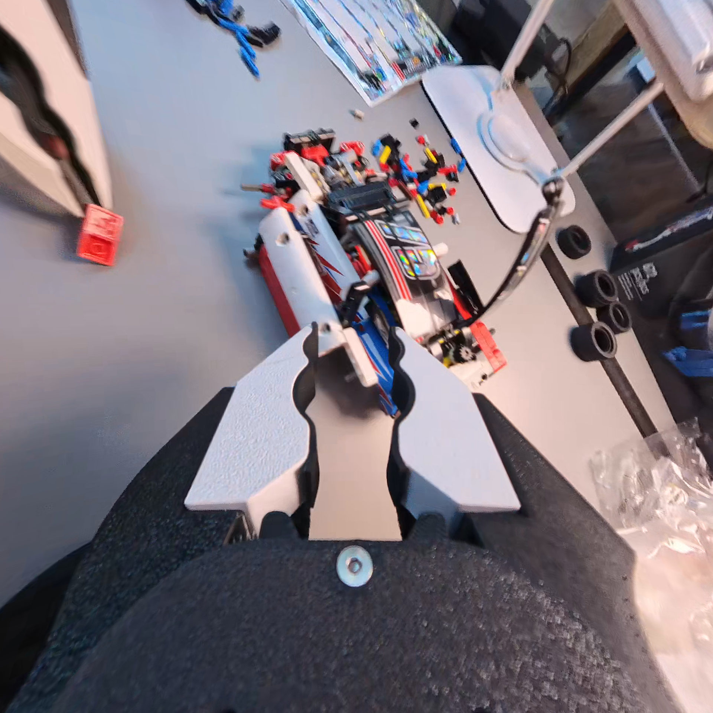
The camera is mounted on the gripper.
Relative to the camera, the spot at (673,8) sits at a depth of 207mm.
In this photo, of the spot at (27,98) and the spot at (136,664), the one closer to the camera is the spot at (136,664).
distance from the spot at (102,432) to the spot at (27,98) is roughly 193mm
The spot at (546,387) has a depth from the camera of 309mm.
